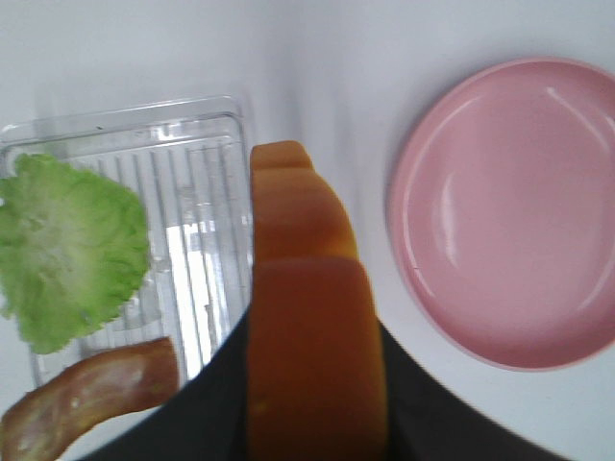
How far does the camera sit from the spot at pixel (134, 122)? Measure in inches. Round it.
12 inches
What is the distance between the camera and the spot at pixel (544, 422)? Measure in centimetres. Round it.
36 centimetres
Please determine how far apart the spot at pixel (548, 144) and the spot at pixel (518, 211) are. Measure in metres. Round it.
0.05 metres
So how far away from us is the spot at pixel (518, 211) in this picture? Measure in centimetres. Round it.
34 centimetres
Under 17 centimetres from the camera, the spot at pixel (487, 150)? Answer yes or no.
No
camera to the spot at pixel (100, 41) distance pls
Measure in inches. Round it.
12 inches
